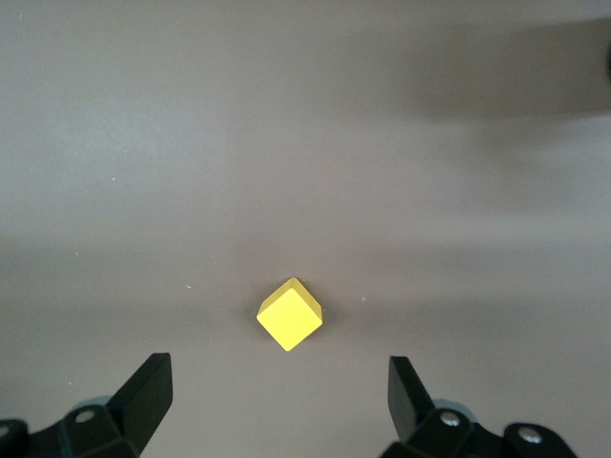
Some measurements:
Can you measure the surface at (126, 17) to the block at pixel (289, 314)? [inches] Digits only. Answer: 13.9
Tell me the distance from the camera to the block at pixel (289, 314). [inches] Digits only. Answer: 14.3
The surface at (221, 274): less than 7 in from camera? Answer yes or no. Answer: No
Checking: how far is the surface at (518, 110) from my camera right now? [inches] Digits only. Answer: 15.4
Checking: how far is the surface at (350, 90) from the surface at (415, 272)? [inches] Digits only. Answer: 8.3
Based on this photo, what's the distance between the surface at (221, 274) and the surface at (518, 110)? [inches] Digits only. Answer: 14.5
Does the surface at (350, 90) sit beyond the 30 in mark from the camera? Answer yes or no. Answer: No
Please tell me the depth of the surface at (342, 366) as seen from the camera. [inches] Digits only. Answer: 16.8
